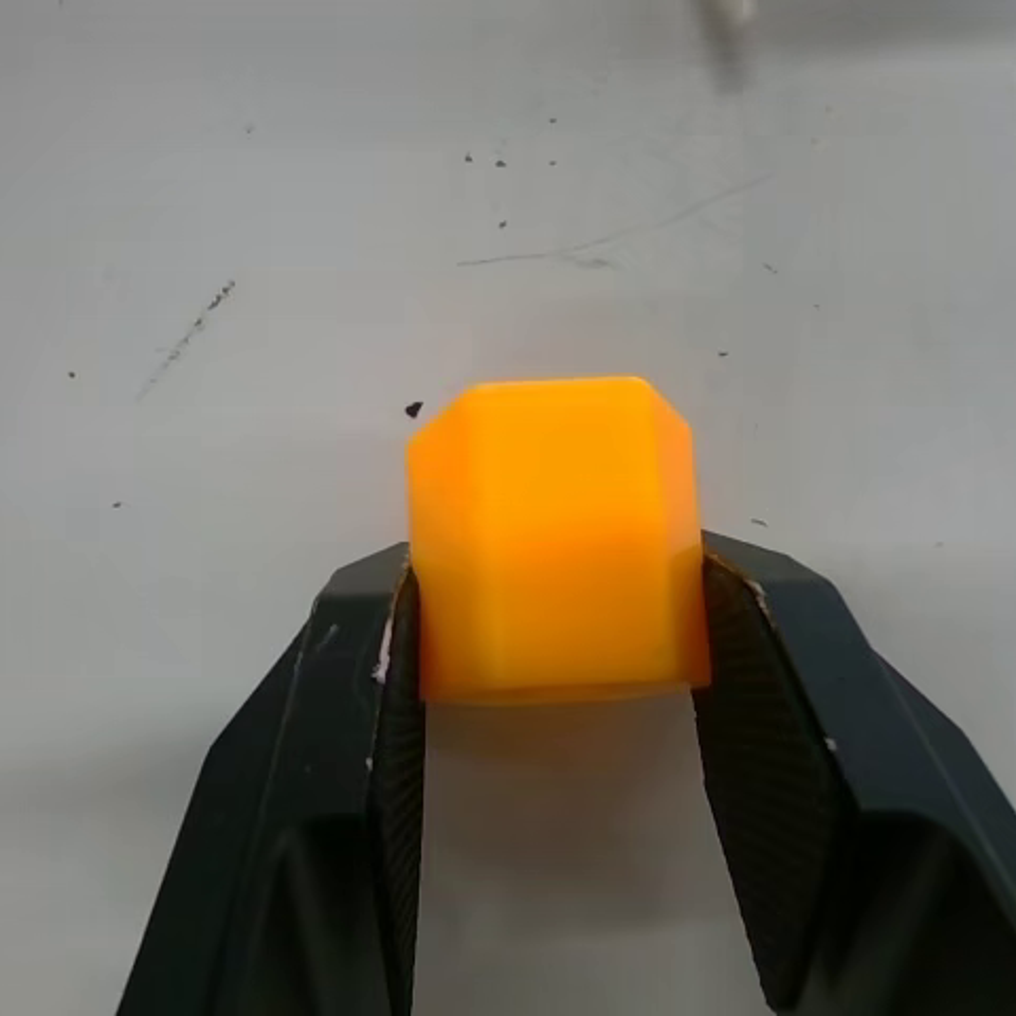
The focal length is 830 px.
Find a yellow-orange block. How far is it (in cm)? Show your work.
Location: (559, 532)
Edges: (546, 380), (565, 702)
Span in pixels = √((565 - 546)² + (702 - 380)²) = 323 px
Real span ≈ 3.2 cm
Distance = focal length × real span / span in pixels = 830 × 3.2 / 323 = 8.2 cm
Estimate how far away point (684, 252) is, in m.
0.116
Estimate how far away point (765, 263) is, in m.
0.116
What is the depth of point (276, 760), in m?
0.063
